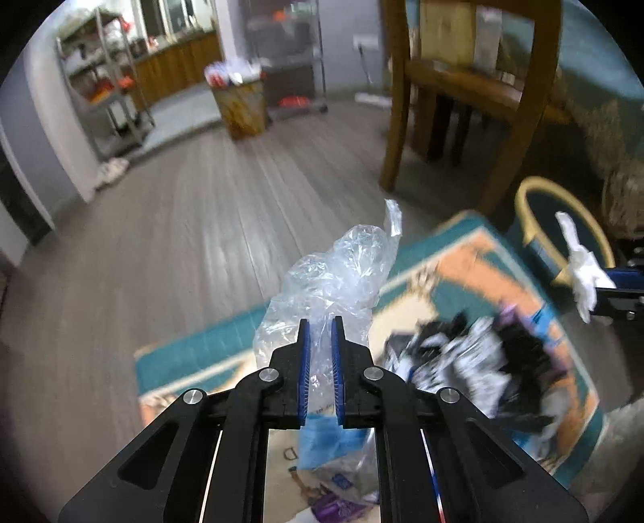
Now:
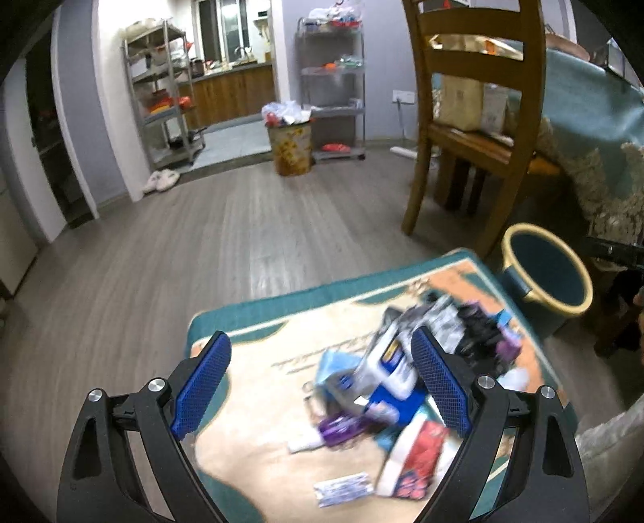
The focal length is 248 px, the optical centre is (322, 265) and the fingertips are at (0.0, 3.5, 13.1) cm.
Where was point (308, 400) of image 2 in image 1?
[294, 471]
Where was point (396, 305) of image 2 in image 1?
[402, 327]
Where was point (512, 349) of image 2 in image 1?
[558, 376]
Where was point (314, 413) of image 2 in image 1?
[305, 487]
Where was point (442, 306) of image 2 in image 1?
[478, 337]
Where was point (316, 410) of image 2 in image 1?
[307, 484]
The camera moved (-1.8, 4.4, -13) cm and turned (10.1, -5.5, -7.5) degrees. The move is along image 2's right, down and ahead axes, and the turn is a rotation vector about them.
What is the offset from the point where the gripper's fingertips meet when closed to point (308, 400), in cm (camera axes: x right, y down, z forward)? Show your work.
Match in image 1: (294, 471)
Lens distortion: too large to triangulate
Depth ≈ 26.4 cm
Right of the camera ≈ -1.8 cm
Down from the camera ≈ 16.0 cm
Offset = (right, down, depth) − fingertips = (-1.8, 16.0, 26.4) − (0.0, 3.5, 13.1) = (-1.8, 12.5, 13.3) cm
If I closed now, would that point be between the fingertips? no
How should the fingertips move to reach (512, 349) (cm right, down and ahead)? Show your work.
Match in image 1: (558, 376)
Lens distortion: too large to triangulate
Depth ≈ 23.0 cm
Right of the camera ≈ 23.7 cm
Down from the camera ≈ 10.6 cm
Offset = (right, down, depth) − fingertips = (23.7, 10.6, 23.0) − (0.0, 3.5, 13.1) = (23.7, 7.1, 9.9) cm
If I closed now, would that point be between the fingertips? no
